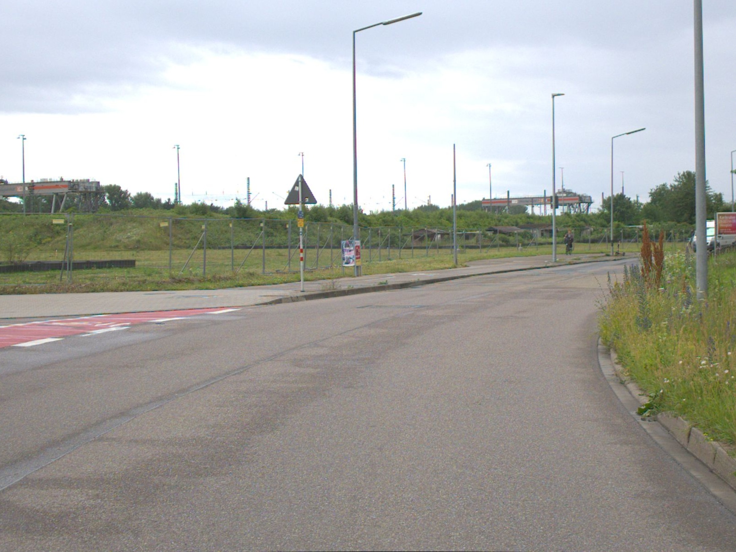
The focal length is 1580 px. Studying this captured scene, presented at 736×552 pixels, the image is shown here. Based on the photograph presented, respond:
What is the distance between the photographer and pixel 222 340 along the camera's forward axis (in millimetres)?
20453

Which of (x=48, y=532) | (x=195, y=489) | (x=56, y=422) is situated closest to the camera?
(x=48, y=532)

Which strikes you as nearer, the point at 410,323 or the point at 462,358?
the point at 462,358

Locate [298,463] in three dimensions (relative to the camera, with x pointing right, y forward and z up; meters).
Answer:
(-0.43, 9.79, -1.16)

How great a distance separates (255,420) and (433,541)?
4.67 metres

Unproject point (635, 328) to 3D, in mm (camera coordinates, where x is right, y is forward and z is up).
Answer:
(3140, 18517, -615)

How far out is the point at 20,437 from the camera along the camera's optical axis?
11.0 m

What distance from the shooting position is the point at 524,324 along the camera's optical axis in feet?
77.3

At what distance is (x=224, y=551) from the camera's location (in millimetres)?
7157

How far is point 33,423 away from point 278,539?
16.1 feet

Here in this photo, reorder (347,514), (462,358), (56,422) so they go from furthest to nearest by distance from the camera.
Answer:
(462,358) > (56,422) > (347,514)

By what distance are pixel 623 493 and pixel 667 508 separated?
1.45 feet

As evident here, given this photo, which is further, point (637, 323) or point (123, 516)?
point (637, 323)

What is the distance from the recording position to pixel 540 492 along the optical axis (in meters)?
8.81

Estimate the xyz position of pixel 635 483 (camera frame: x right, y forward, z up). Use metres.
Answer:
(1.57, 9.24, -1.21)

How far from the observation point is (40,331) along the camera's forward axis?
2199 cm

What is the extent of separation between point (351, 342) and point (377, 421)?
824 centimetres

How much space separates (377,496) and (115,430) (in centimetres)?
332

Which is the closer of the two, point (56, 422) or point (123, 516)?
point (123, 516)

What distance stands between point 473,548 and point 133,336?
14772 millimetres

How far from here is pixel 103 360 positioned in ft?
56.9

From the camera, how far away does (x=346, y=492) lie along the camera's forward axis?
8.79 meters

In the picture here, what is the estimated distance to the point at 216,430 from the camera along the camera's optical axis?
446 inches
